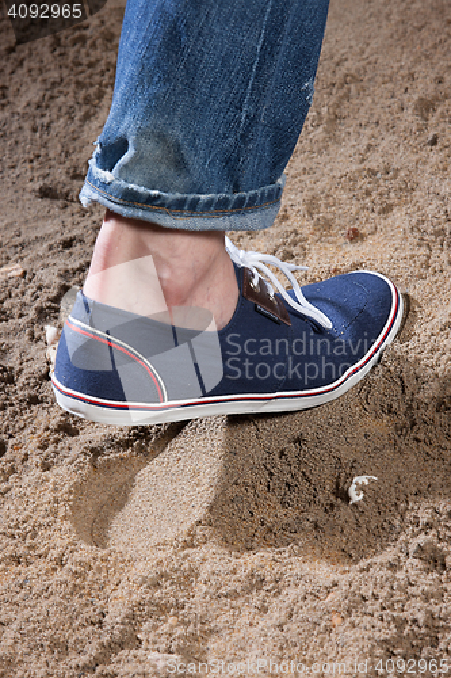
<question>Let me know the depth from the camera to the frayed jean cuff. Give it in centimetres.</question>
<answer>48.2 centimeters</answer>
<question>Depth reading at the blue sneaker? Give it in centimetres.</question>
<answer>58.6 centimeters</answer>
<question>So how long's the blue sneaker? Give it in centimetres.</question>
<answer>30.2 centimeters</answer>
